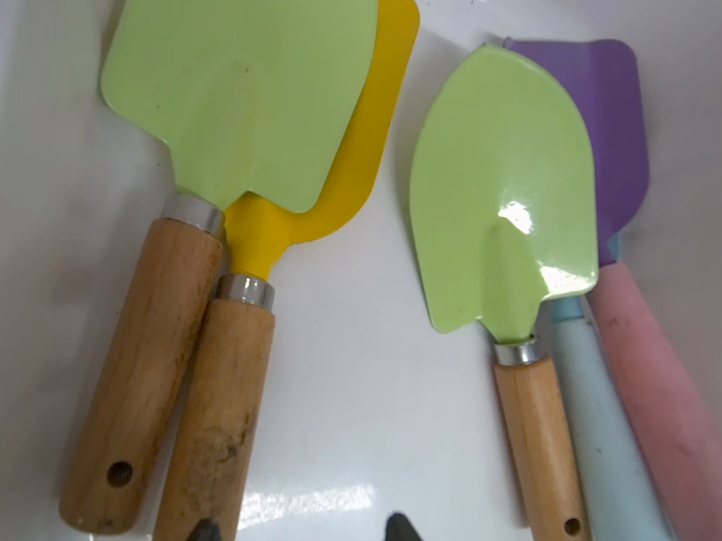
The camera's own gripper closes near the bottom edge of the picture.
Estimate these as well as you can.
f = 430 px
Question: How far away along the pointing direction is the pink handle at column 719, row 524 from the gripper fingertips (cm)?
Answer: That'd be 3.1cm.

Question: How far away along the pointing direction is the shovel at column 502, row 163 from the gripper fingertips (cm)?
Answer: That'd be 10.1cm.

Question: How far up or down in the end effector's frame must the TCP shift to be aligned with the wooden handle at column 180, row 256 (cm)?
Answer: It's 4.3cm up in the gripper's frame.

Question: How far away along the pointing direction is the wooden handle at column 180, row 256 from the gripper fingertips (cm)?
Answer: That'd be 4.7cm.

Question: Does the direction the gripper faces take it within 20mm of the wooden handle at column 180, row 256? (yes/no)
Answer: no

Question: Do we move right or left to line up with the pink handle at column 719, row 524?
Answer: My answer: right.

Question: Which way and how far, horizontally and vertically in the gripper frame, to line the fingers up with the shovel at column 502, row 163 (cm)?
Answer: The sideways and vertical offset from the gripper's axis to the shovel at column 502, row 163 is 7.5cm right and 5.6cm up.

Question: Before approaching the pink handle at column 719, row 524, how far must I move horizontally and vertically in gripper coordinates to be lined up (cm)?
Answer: It's 13.7cm right and 3.9cm down in the gripper's frame.

